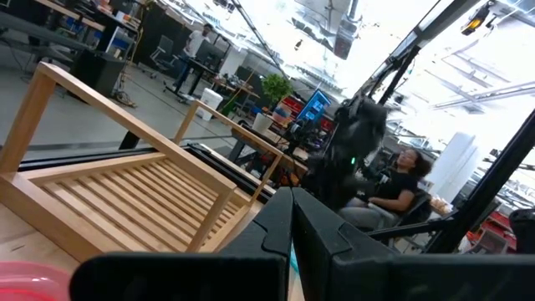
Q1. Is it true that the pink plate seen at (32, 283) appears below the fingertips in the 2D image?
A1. yes

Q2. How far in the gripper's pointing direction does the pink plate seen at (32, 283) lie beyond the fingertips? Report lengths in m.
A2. 0.094

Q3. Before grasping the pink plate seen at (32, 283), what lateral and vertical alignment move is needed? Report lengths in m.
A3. 0.229 to the left, 0.142 down

